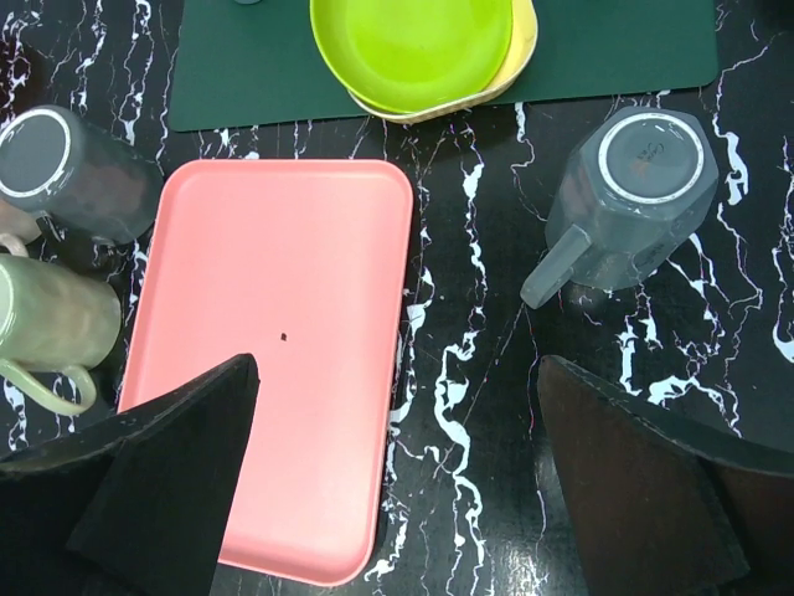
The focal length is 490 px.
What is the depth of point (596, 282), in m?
0.314
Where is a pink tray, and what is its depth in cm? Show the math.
Pixel: (277, 257)
Edge pixels: (236, 565), (281, 160)
Span in pixels = √((281 − 236)² + (565 − 160)²) = 407 px
Physical span ≈ 31.0 cm
Depth = focal length × physical span ÷ span in pixels = 490 × 31.0 ÷ 407 = 37.3 cm
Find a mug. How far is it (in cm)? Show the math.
Pixel: (58, 316)
Edge pixels: (24, 392), (68, 269)
Span in pixels = √((68 − 24)² + (392 − 269)²) = 131 px
Physical span ≈ 9.6 cm
Depth = focal length × physical span ÷ span in pixels = 490 × 9.6 ÷ 131 = 35.9 cm
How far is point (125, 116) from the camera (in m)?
0.453
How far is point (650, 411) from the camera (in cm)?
9.8
